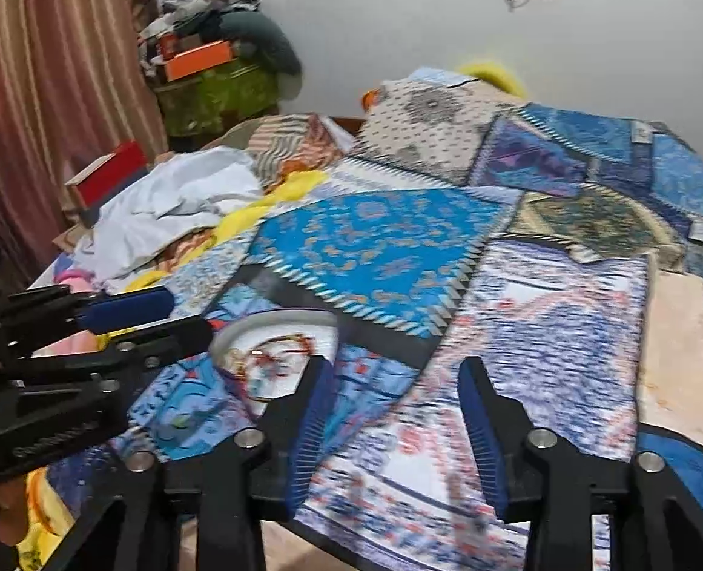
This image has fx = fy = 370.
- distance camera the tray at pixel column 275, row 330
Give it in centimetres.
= 28.4
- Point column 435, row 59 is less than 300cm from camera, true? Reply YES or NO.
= YES.
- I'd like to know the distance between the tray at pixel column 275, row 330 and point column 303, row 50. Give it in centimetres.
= 166.5
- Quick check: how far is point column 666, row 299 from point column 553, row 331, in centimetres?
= 14.8
